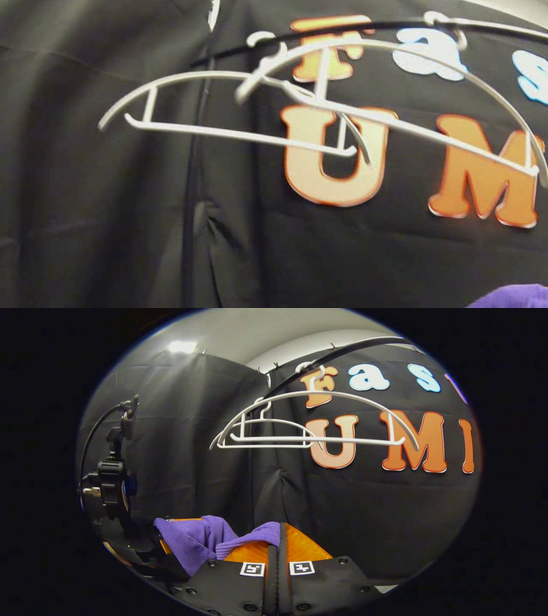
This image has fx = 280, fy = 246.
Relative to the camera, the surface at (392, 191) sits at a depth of six hundred fifty-one millimetres.
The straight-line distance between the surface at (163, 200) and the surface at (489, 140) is eight hundred eighty-nine millimetres.
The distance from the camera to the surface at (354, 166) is seven hundred seven millimetres.
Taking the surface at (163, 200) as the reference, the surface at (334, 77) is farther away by one hundred eight millimetres.
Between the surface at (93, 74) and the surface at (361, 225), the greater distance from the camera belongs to the surface at (361, 225).
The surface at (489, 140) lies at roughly five hundred ninety-nine millimetres from the camera.
